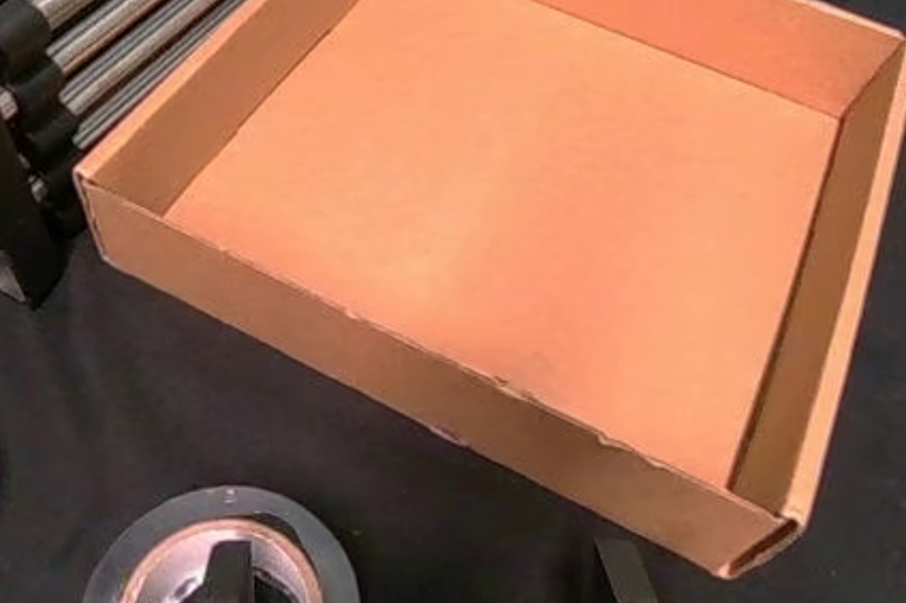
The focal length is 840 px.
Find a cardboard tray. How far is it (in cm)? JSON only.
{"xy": [543, 174], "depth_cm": 29.0}
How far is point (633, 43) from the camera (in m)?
0.333
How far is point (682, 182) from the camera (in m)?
0.292
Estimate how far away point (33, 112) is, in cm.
21.4
